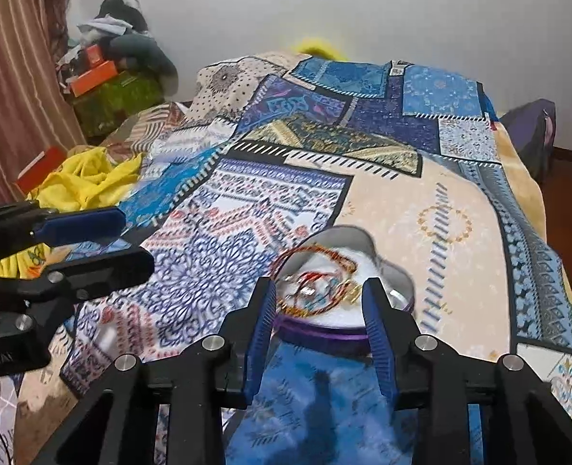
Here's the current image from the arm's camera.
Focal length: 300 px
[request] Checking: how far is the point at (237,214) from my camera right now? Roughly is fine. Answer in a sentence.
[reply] The estimated depth of the point at (237,214) from the camera is 32 cm.
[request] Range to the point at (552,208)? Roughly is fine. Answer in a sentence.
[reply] Along the camera's viewing axis, the point at (552,208) is 95 cm out.
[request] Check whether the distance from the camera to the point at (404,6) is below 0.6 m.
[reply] No.
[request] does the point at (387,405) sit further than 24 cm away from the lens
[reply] No.
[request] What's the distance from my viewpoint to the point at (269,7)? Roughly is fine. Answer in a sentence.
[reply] The z-distance from the camera to the point at (269,7) is 116 cm.
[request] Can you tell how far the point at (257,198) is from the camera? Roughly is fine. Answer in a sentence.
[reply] Relative to the camera, the point at (257,198) sits at a depth of 33 cm.
